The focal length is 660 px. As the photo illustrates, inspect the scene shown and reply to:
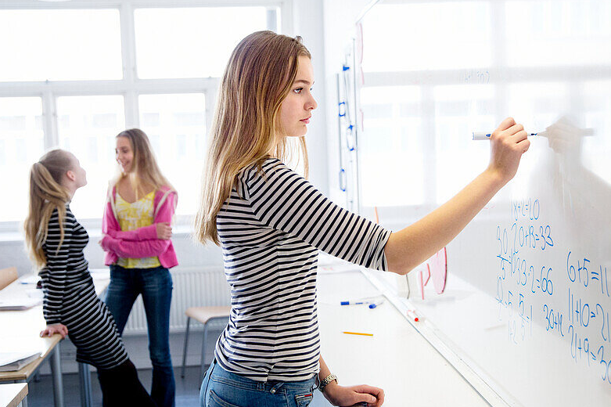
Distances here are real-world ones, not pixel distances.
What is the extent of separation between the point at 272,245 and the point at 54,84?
4.24 metres

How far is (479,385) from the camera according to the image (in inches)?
61.2

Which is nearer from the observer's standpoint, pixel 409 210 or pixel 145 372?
pixel 409 210

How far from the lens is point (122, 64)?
4.99 meters

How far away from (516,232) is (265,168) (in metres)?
0.55

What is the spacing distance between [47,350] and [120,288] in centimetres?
76

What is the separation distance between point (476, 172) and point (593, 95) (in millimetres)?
555

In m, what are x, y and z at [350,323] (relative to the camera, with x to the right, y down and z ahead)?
(0.16, 0.43, 2.34)

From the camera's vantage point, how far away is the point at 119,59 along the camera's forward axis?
502 cm

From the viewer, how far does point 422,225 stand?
1.10 metres

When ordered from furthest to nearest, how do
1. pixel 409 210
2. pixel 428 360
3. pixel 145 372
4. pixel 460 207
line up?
pixel 145 372 → pixel 409 210 → pixel 428 360 → pixel 460 207

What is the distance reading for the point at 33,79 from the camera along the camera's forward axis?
4.98m

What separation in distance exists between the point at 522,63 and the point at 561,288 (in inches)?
17.7

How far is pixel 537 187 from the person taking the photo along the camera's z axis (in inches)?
49.2

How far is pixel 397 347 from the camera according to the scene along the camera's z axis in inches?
79.3

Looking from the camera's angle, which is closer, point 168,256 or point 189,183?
point 168,256

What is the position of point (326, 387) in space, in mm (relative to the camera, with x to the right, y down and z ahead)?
(49, 425, 1510)

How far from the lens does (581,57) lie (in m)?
1.06

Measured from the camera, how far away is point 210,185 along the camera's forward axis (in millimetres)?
1300

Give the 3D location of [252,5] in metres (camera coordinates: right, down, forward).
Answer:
(-0.39, -1.47, 5.03)

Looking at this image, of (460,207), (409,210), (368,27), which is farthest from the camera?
(368,27)

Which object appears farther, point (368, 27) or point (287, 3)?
point (287, 3)

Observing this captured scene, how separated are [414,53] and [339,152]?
1.94m
